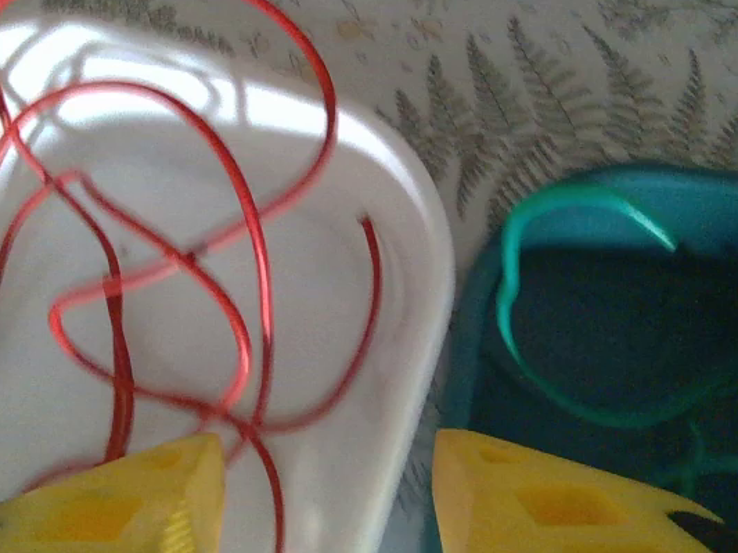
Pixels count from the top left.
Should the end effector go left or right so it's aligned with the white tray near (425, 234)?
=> right
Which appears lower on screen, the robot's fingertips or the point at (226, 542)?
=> the point at (226, 542)
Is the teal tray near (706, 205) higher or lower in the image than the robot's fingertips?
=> higher
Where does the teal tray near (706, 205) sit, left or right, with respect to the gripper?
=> right
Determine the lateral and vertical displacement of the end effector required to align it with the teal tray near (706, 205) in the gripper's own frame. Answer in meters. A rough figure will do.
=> right: 0.10 meters / up: 0.02 meters
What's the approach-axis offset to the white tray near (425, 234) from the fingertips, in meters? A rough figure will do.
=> about 0.06 meters
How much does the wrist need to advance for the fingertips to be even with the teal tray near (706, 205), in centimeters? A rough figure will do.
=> about 7 centimeters
